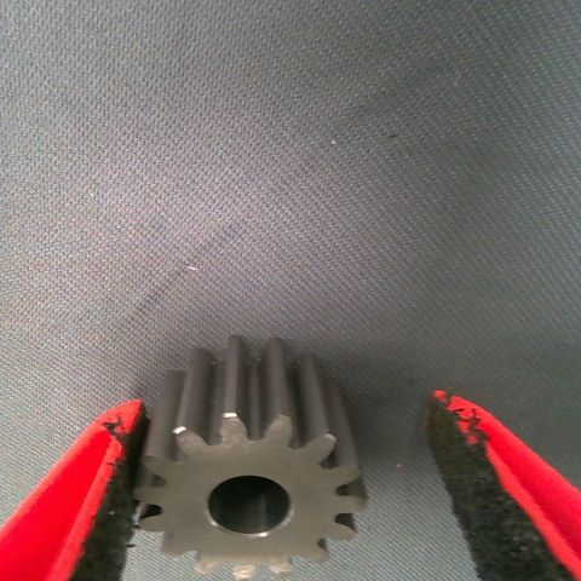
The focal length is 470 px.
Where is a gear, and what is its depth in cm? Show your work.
Location: (240, 487)
Endpoints: (138, 479), (351, 437)
Size in the image = sqrt((351 - 138)^2 + (479 - 437)^2) = 217 px
True size: about 3.7 cm
Depth = focal length * true size / size in the image = 470 * 3.7 / 217 = 8.0 cm
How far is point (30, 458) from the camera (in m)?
0.11
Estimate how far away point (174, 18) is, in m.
0.07
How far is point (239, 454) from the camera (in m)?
0.07
